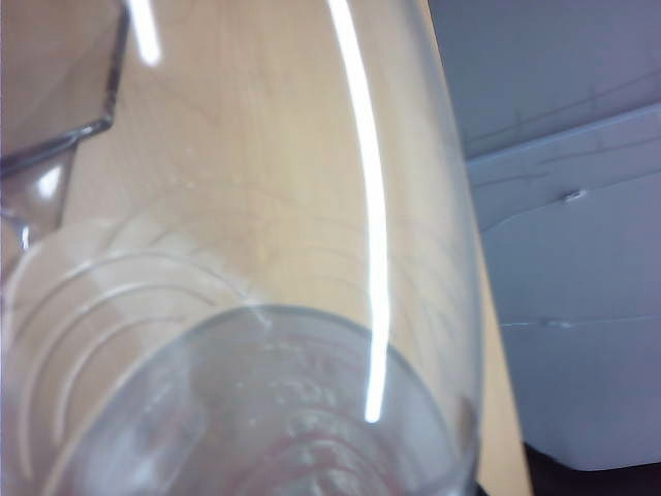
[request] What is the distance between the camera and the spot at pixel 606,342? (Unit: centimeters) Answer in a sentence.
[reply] The spot at pixel 606,342 has a depth from the camera of 149.8 cm.
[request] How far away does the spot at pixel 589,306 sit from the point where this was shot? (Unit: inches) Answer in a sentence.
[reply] The camera is separated from the spot at pixel 589,306 by 59.7 in.
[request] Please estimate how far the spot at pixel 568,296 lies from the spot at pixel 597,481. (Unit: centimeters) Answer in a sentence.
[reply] The distance separating the spot at pixel 568,296 and the spot at pixel 597,481 is roughly 54.7 cm.
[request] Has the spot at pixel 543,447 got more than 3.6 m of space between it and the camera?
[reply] no
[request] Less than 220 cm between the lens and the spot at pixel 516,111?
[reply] yes
